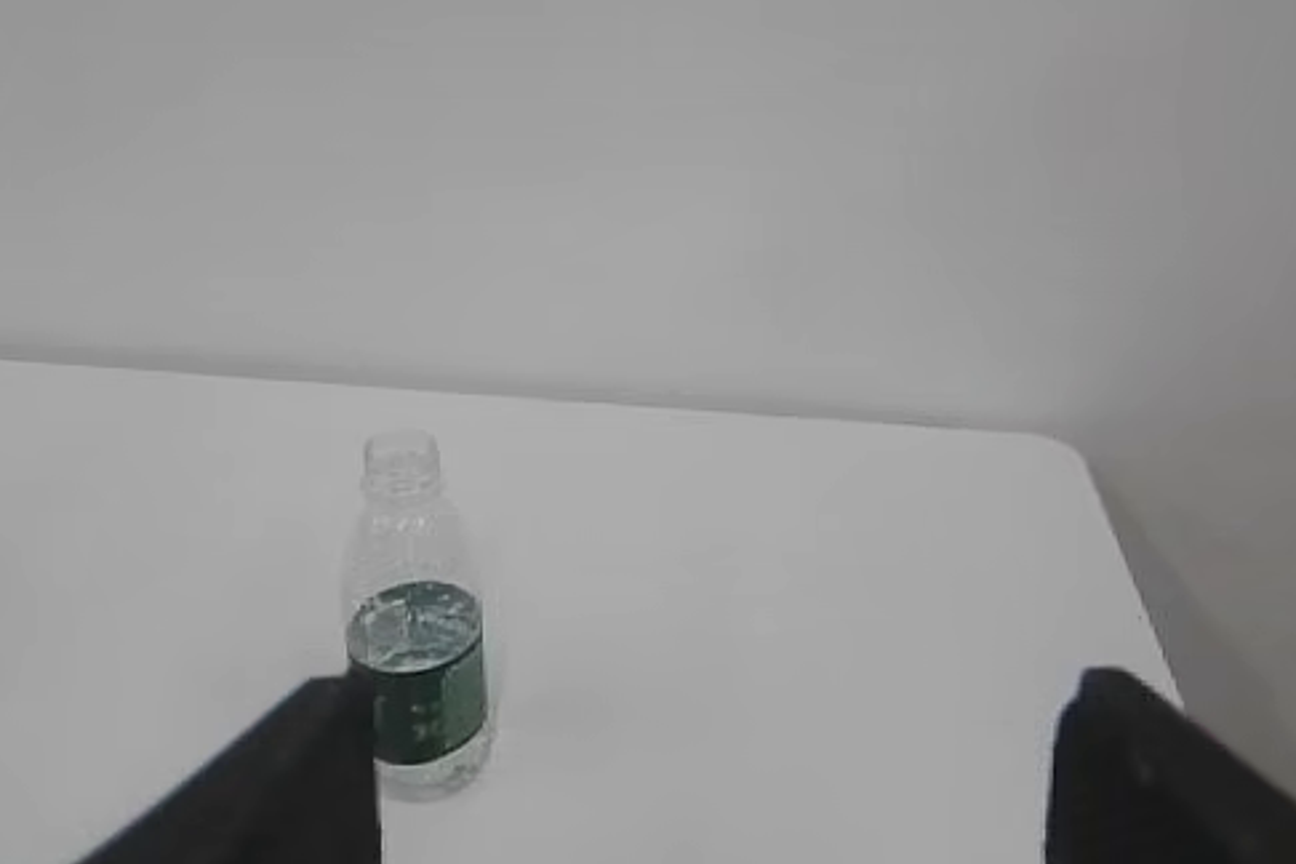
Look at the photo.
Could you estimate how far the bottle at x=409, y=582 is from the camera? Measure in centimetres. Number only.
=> 53.7
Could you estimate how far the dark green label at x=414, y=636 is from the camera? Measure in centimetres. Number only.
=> 53.9
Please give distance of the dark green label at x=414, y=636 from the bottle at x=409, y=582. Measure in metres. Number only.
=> 0.022
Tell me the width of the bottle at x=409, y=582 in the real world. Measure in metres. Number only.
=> 0.054
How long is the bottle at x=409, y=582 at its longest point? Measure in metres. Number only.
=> 0.163
